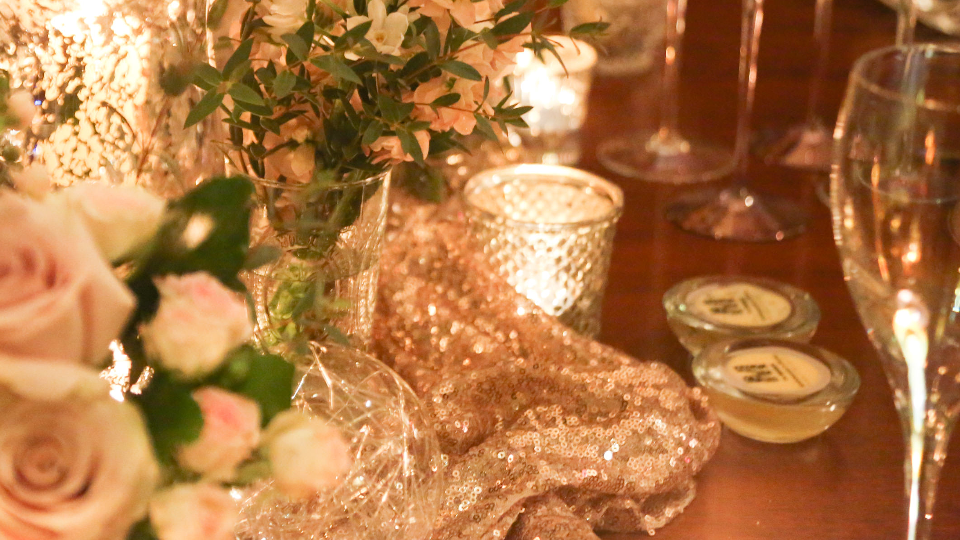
Query: How big is the tea light candle seen at [776, 387] along its longest side? Report lengths in cm. Round it. Format: JSON
Result: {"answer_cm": 6}
Query: Hey, how wide's the amber glass votive seen at [549, 235]? Report lengths in cm. Round it. Format: JSON
Result: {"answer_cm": 6}
Query: Report the depth value at the amber glass votive seen at [549, 235]. Report lengths in cm. Round it. Format: JSON
Result: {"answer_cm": 94}
